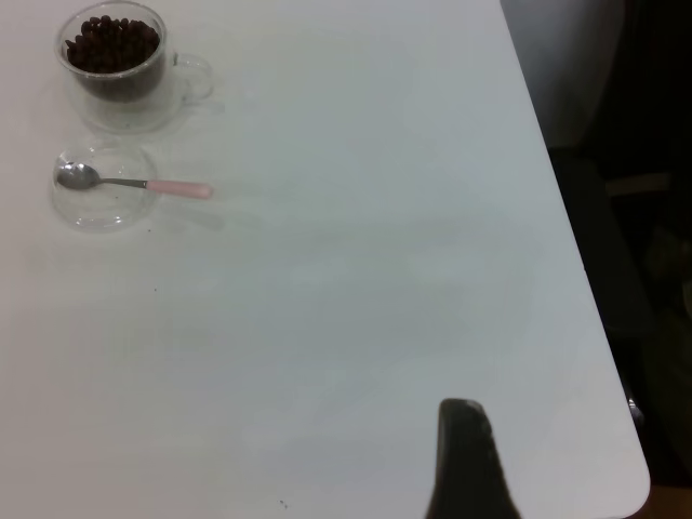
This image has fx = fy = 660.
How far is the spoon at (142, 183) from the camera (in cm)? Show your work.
Actual size ≈ 12.9 cm
Edge pixels: (58, 174), (212, 191)
Apparent size = √((212 − 58)² + (191 − 174)²) = 155 px
Distance = focal length × actual size ÷ apparent size = 660 × 12.9 ÷ 155 = 54.9 cm
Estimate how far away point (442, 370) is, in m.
0.484
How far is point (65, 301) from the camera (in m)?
0.499
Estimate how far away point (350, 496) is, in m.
0.439
